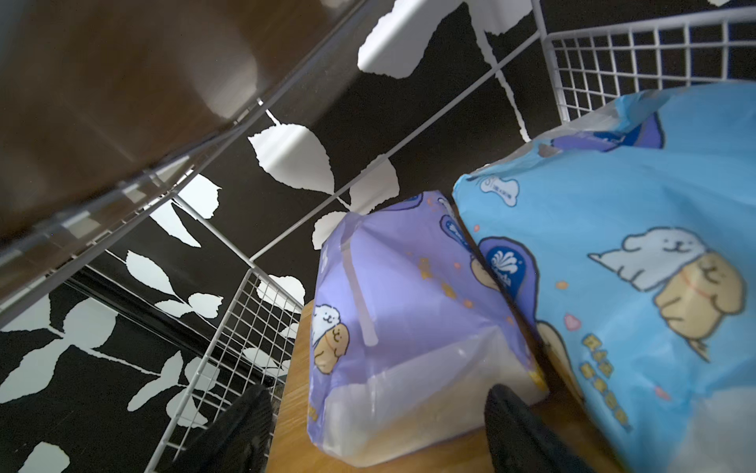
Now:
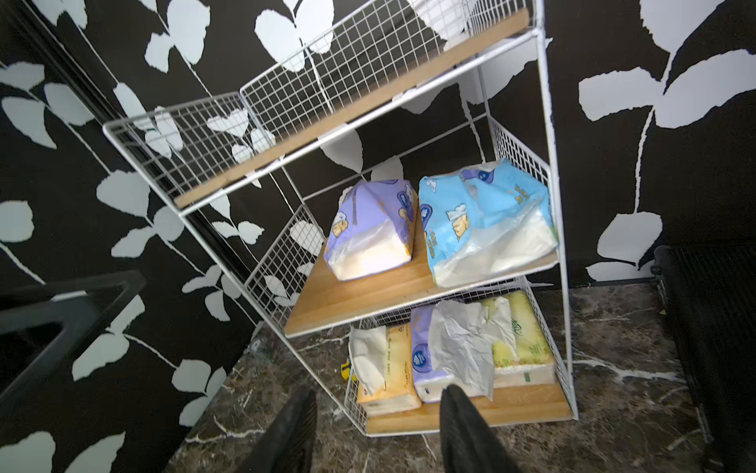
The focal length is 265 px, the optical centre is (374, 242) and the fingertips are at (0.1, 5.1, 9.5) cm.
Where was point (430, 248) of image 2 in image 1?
[597, 386]
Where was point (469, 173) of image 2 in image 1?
[588, 140]
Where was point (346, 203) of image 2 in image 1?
[334, 280]
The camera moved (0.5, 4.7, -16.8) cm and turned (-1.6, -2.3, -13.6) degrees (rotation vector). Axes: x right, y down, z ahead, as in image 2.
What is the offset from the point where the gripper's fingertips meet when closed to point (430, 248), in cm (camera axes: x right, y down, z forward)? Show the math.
In image 1: (597, 386)
Lens distortion: small
Corrected for the turn = (597, 386) rotated by (1.6, 2.3, 13.6) degrees = (571, 431)
Disparity in y = 431 - 248 = 183 px
Pixels from centre = 431 - 242 = 189 px
Depth = (focal length · move down - pixels from centre · move ahead) / disparity = (265 · 4.7 - 189 · (-16.8)) / 183 = (1245.5 - (-3175.2)) / 183 = 4420.7 / 183 = 24.2 cm
Right of the camera = (x - centre x) · depth / focal length = (430 - 374) · 24.2 / 265 = 5.1 cm
Down from the camera = (y - centre y) · depth / focal length = (248 - 242) · 24.2 / 265 = 0.5 cm
Offset = (right, down, depth) - fingertips = (5.1, 0.5, 24.2) - (0.1, 5.1, 9.5) = (5.0, -4.6, 14.7) cm
Between the fingers? no
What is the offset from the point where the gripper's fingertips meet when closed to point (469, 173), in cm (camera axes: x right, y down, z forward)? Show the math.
In image 1: (588, 140)
Lens distortion: small
Corrected for the turn = (588, 140) rotated by (1.6, 2.3, 13.6) degrees = (628, 185)
Disparity in x = 628 - 469 = 159 px
Pixels from centre = 628 - 374 = 254 px
Depth = (focal length · move right - pixels from centre · move ahead) / disparity = (265 · 0.5 - 254 · (-16.8)) / 159 = (132.5 - (-4267.2)) / 159 = 4399.7 / 159 = 27.7 cm
Right of the camera ≈ 10.0 cm
Down from the camera ≈ -6.8 cm
Offset = (right, down, depth) - fingertips = (10.0, -6.8, 27.7) - (0.1, 5.1, 9.5) = (9.9, -11.9, 18.2) cm
Between the fingers? no
